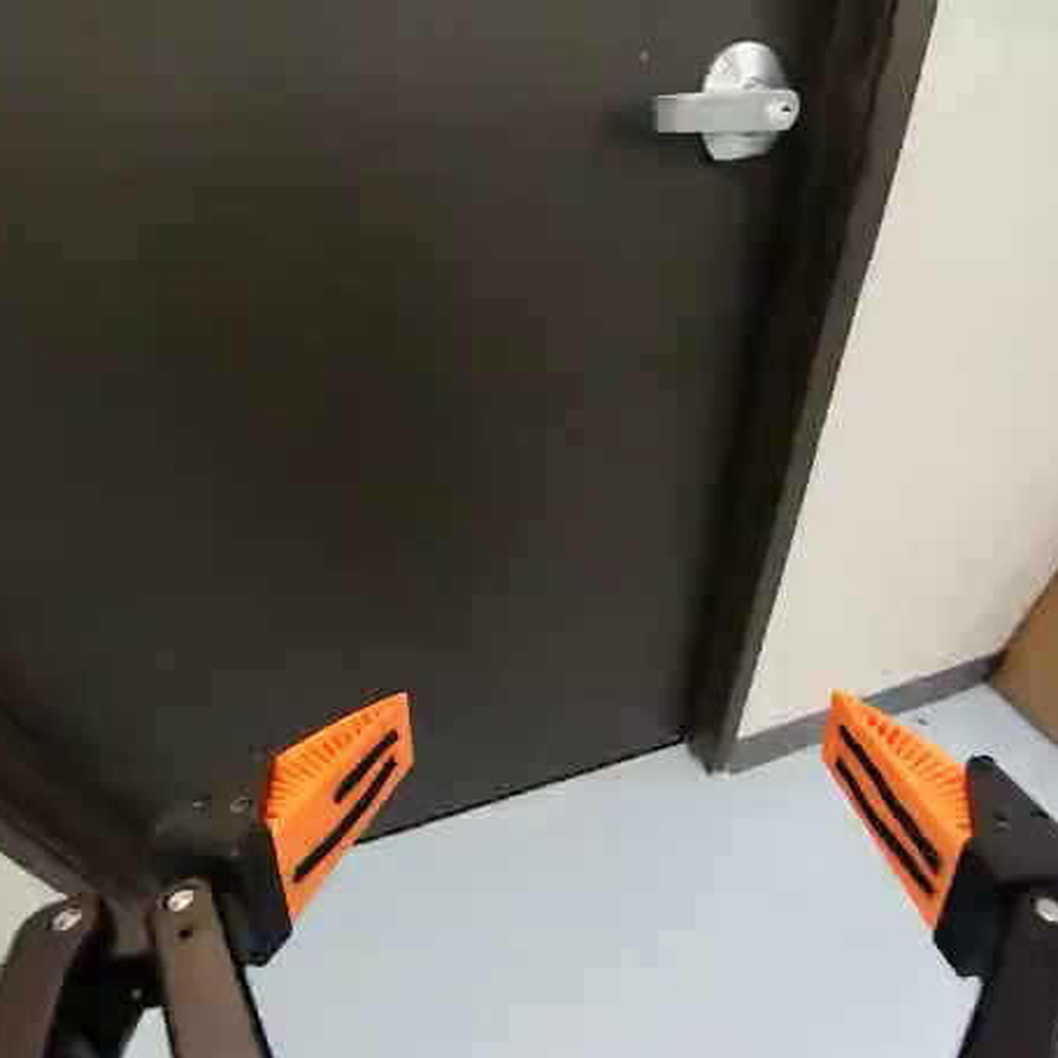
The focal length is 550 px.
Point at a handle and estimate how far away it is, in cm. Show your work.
Pixel: (735, 105)
Endpoints: (704, 76), (759, 154)
Apparent span = √((759 − 704)² + (154 − 76)²) = 95 px
Physical span ≈ 7.8 cm
Distance from the camera = focal length × physical span / apparent span = 550 × 7.8 / 95 = 45.2 cm
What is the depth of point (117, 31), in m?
0.340
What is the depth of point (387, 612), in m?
0.660
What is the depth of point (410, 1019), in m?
0.783
